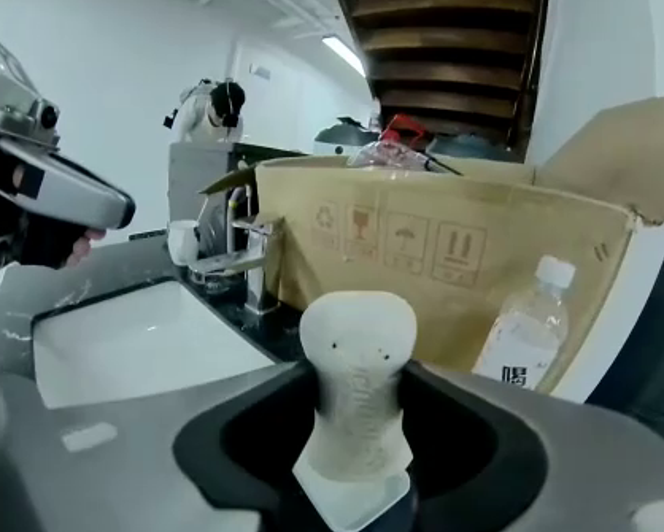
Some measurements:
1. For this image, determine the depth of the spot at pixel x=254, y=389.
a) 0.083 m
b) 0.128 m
a
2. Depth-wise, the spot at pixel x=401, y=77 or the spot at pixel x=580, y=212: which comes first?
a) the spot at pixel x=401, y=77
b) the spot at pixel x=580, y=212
b
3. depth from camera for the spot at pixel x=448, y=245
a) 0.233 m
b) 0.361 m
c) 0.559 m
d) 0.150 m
a
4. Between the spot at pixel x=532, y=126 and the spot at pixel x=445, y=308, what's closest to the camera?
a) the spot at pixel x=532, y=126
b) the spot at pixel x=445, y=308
b
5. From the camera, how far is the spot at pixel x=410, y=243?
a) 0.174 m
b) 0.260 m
b
